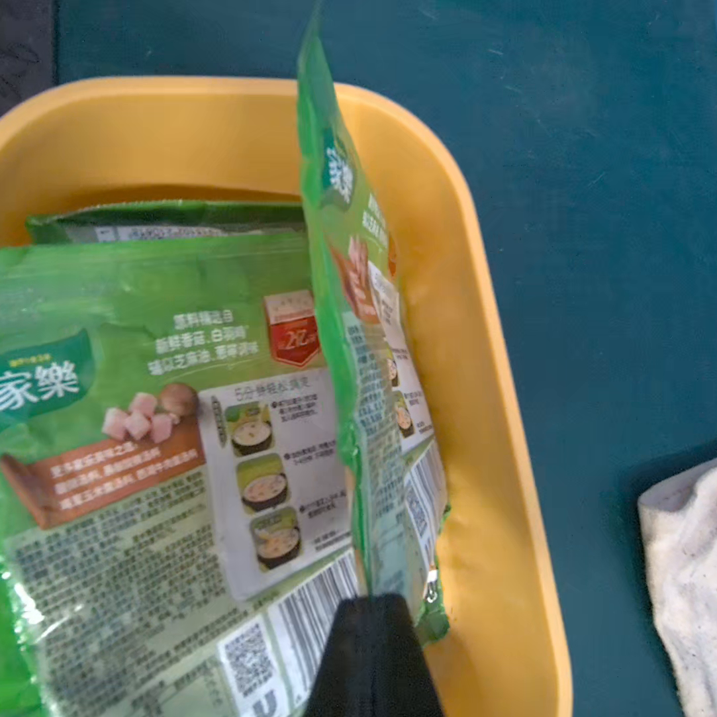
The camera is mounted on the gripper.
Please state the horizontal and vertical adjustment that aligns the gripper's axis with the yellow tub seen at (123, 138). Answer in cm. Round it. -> 8cm to the left, 9cm up
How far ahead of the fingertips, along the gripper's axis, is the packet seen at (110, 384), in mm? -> roughly 43mm
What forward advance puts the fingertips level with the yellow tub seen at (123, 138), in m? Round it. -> roughly 0.10m
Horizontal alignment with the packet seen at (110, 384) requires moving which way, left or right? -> left
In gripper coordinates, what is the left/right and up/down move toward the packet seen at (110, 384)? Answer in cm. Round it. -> 7cm to the left, 3cm up
